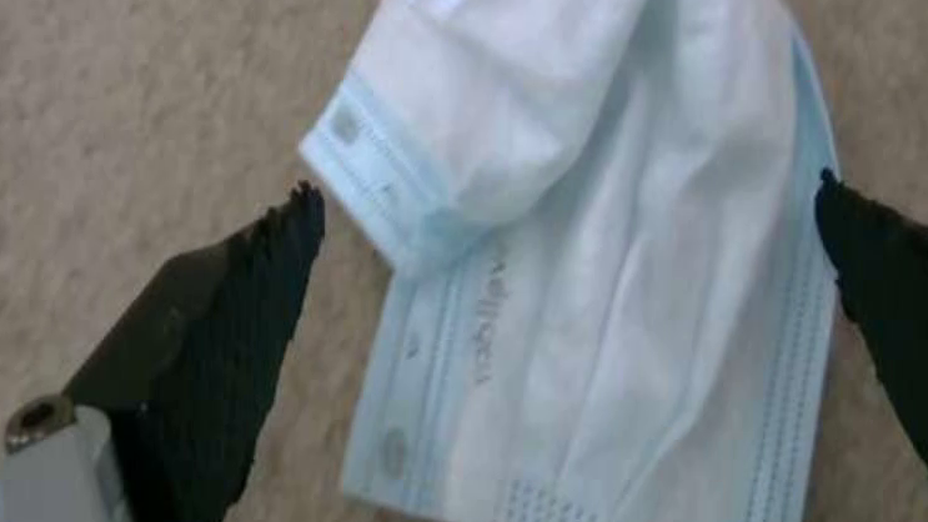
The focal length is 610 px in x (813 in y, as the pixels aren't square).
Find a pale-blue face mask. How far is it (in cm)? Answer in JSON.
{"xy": [575, 136], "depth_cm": 11.2}
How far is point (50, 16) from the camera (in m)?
0.156
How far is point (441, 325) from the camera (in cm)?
12.2
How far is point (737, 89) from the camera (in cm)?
10.7
